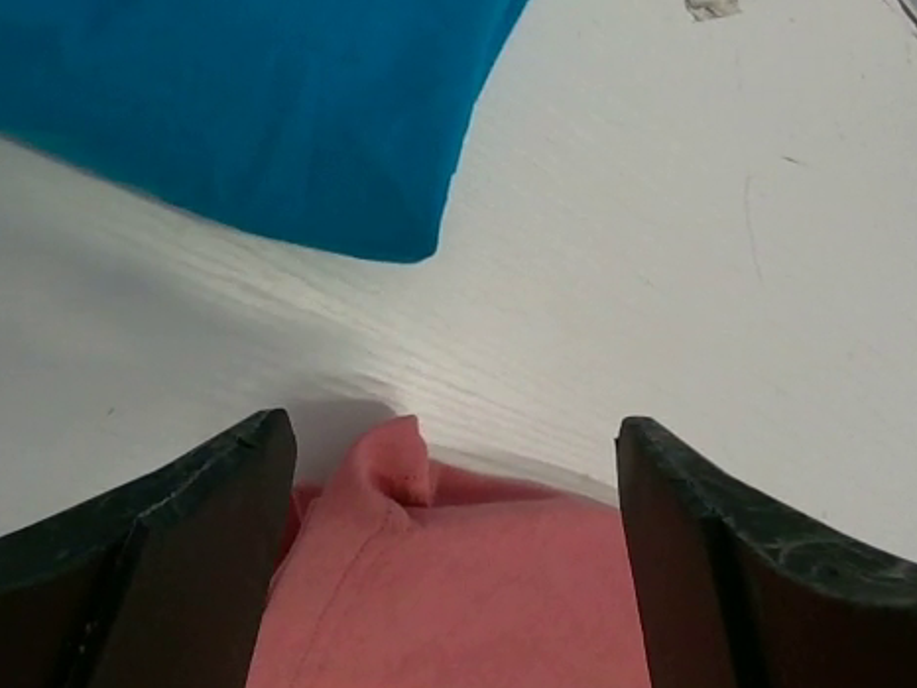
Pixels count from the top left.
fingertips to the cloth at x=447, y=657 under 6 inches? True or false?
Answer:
True.
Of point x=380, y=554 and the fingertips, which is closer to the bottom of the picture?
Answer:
Point x=380, y=554.
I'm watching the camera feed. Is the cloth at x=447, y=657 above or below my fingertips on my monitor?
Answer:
Below.
